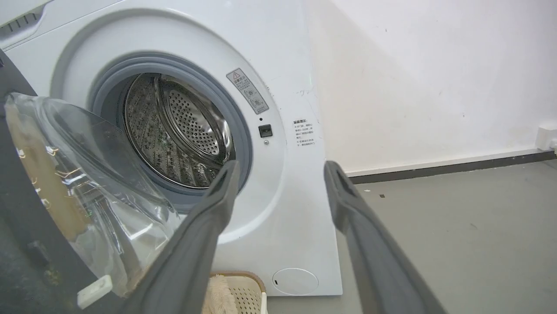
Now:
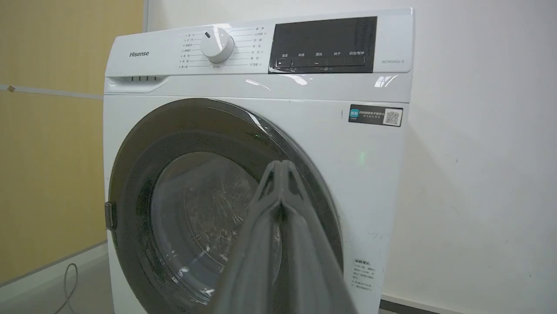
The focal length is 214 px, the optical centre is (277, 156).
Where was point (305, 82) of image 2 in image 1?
out of view
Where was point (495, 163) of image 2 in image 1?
[422, 19]
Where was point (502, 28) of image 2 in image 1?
out of view
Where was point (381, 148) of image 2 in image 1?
[281, 0]
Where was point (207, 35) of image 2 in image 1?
out of view
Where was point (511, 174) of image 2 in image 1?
[438, 26]
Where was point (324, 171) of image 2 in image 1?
[238, 46]
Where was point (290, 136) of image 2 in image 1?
[193, 21]
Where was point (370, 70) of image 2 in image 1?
out of view
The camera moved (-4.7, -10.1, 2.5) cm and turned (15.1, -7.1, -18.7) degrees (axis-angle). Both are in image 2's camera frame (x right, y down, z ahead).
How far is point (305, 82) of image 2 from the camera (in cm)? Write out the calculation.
In image 1: out of view, so can't triangulate
Estimated depth ≈ 31.8 cm
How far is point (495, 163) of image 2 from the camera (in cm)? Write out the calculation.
In image 1: (422, 19)
Lens distortion: too large to triangulate
Estimated depth ≈ 63.3 cm
